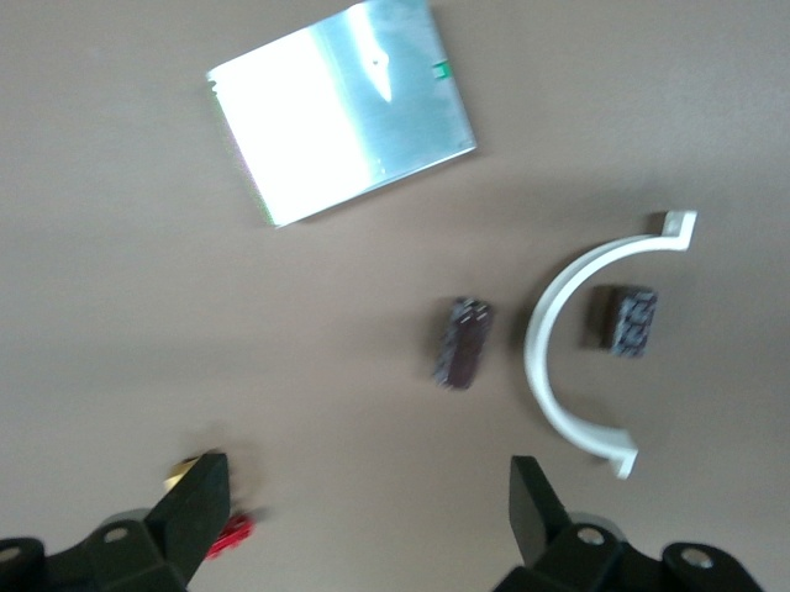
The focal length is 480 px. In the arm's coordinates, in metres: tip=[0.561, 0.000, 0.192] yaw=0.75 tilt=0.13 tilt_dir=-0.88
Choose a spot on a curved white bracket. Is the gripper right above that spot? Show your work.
Curved white bracket: pixel (607, 443)
Where the gripper would land: (386, 327)
Offset right in the image: about 0.164 m
Offset up in the image: about -0.088 m
Image right, in the arm's axes = (cos(yaw), sin(yaw)) = (cos(0.75), sin(0.75)) = (0.732, 0.682)
Image up, in the arm's axes = (-sin(yaw), cos(yaw)) = (-0.682, 0.732)
Move = offset right * image right + offset up * image up = 0.164 * (0.732, 0.682) + (-0.088) * (-0.682, 0.732) = (0.180, 0.047) m
Goal = tip + move = (0.561, 0.000) + (0.180, 0.047) = (0.741, 0.047) m
Length of the move = sqrt(0.180^2 + 0.047^2) = 0.186 m
Lined up (within 0.02 m)? 0.186 >= 0.02, so no
